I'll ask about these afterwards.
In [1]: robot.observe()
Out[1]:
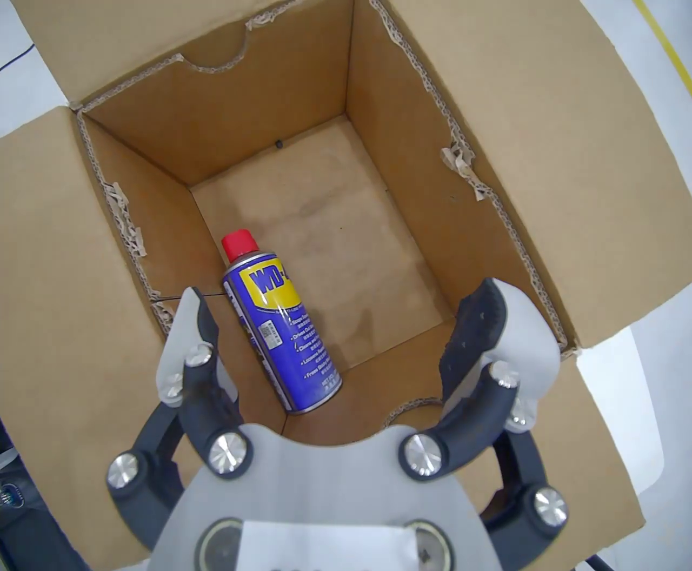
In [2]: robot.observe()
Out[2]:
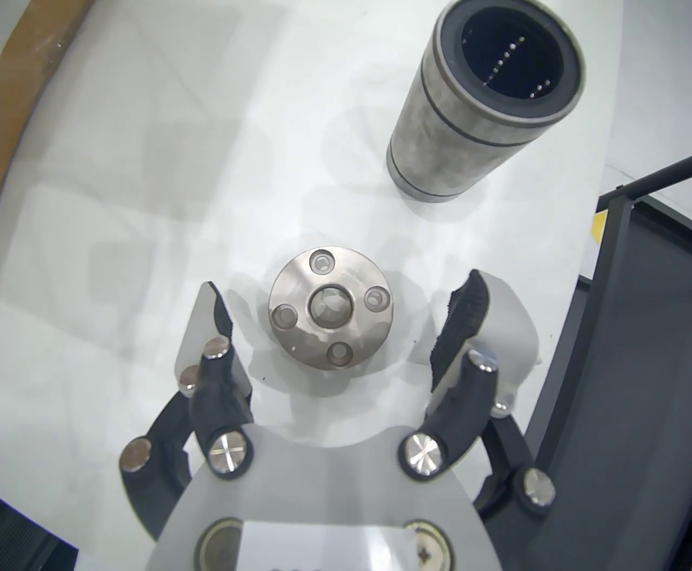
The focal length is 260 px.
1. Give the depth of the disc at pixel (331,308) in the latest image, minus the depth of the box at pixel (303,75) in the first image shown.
-11.3 centimetres
